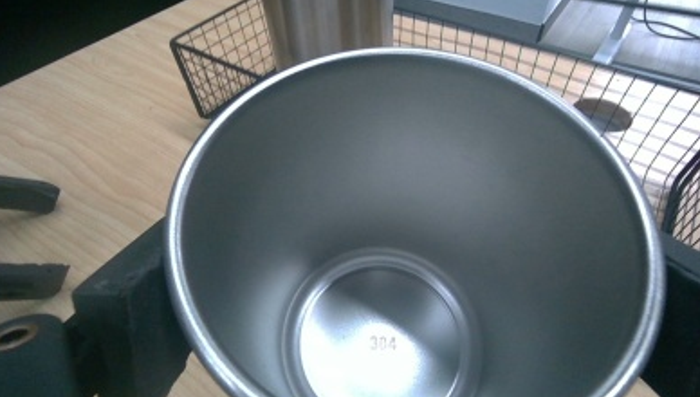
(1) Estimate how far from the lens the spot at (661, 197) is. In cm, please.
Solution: 27.6 cm
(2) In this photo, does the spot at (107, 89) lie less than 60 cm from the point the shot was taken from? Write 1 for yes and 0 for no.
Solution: 1
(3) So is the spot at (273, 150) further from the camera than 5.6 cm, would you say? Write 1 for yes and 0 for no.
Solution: 1
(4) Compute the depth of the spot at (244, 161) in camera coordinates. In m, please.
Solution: 0.084 m
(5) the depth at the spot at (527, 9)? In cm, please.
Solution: 161.9 cm
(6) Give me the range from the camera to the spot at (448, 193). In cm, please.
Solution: 10.3 cm
